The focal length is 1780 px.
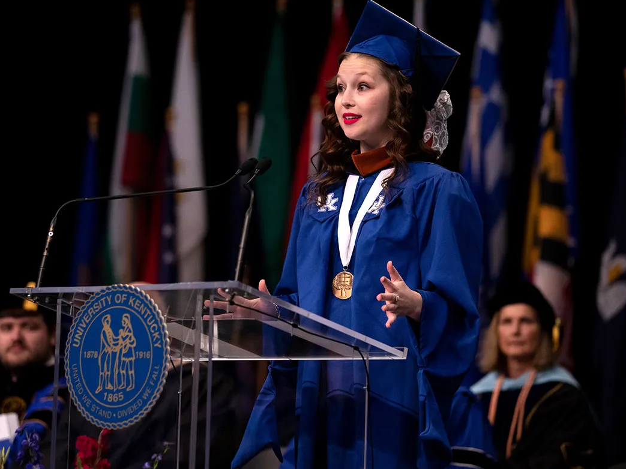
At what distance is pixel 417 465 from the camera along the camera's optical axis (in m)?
4.69

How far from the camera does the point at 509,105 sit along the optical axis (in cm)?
1554

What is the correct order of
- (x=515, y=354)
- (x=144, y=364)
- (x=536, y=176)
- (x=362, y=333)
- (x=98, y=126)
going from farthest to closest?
(x=98, y=126), (x=536, y=176), (x=515, y=354), (x=362, y=333), (x=144, y=364)

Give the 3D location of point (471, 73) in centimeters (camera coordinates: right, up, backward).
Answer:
(140, 143, -1581)

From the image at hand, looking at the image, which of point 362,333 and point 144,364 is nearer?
point 144,364

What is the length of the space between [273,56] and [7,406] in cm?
600

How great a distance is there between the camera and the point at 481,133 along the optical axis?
14.5 m

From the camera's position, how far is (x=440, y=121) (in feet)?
19.5

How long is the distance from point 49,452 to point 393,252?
3.62ft

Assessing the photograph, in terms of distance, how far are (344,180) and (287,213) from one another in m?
10.1

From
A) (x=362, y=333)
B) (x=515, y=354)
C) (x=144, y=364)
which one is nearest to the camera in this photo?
(x=144, y=364)

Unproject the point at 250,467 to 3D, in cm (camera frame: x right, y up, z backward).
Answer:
(-16, -59, -451)

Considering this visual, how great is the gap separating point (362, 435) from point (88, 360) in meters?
0.73

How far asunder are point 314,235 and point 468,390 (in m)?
5.17

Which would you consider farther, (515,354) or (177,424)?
(515,354)

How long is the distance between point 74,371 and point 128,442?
0.96ft

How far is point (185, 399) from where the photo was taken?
164 inches

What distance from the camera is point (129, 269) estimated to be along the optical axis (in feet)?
54.2

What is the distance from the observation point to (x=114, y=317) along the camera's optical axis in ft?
14.0

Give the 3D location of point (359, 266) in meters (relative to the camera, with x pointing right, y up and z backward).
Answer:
(0.13, -0.09, -5.03)

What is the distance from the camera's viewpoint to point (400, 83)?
18.0 ft

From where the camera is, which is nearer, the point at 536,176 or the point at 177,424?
the point at 177,424

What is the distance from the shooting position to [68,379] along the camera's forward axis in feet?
14.6
